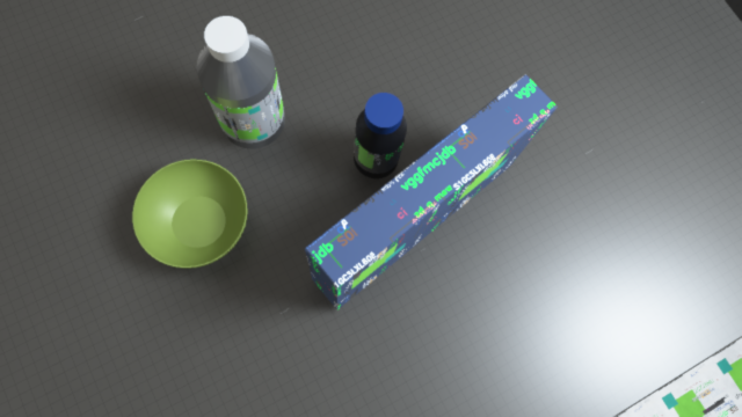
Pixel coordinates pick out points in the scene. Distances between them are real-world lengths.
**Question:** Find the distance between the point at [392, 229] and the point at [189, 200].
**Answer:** 221 millimetres

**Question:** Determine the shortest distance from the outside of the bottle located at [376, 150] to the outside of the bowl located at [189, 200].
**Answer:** 104 millimetres

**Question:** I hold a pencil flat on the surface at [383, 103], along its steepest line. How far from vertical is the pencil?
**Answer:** 90 deg

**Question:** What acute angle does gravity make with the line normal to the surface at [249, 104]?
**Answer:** 90 deg

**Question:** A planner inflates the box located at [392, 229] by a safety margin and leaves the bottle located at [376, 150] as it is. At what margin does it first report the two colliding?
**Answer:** 31 millimetres

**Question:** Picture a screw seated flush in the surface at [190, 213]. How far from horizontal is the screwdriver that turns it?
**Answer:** 90 deg

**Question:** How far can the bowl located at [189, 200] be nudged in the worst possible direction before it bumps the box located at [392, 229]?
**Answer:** 67 millimetres

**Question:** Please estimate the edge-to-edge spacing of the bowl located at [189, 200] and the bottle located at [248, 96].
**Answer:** 33 millimetres

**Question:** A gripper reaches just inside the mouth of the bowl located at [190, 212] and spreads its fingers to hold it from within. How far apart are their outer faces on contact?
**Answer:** 93 millimetres

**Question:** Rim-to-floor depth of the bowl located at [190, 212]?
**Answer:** 32 millimetres

